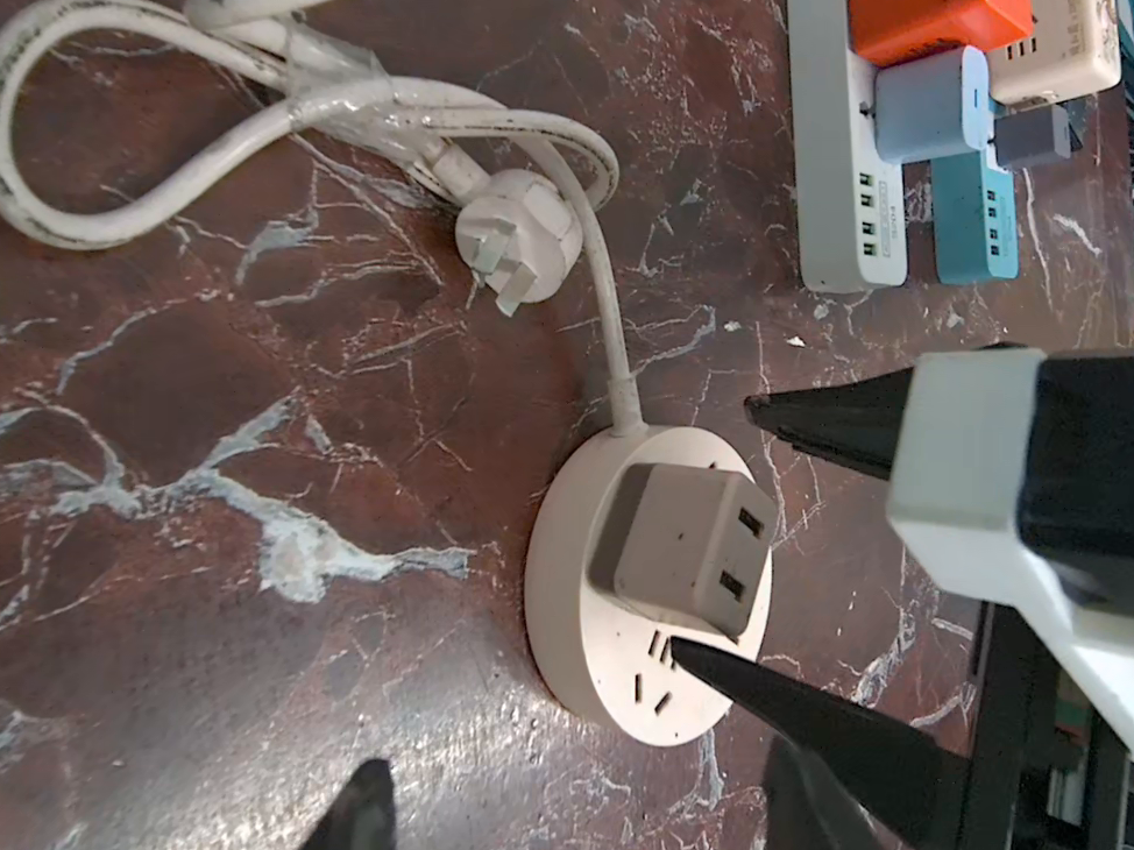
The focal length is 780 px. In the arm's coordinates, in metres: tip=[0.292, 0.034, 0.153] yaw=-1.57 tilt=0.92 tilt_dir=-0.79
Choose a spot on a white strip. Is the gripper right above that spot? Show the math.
White strip: at (824, 156)
Where the gripper would land: (213, 614)
Offset right in the image ~ 0.260 m
Offset up in the image ~ 0.168 m
Image right, in the arm's axes = (cos(yaw), sin(yaw)) = (cos(-1.57), sin(-1.57)) = (0.001, -1.000)
Image up, in the arm's axes = (-sin(yaw), cos(yaw)) = (1.000, 0.001)
Move = offset right * image right + offset up * image up = 0.260 * (0.001, -1.000) + 0.168 * (1.000, 0.001) = (0.168, -0.260) m
Target = tip + move = (0.292, 0.034) + (0.168, -0.260) = (0.460, -0.226) m
Distance to move = sqrt(0.168**2 + (-0.260)**2) = 0.310 m
Lined up (within 0.02 m)? 0.310 >= 0.02, so no
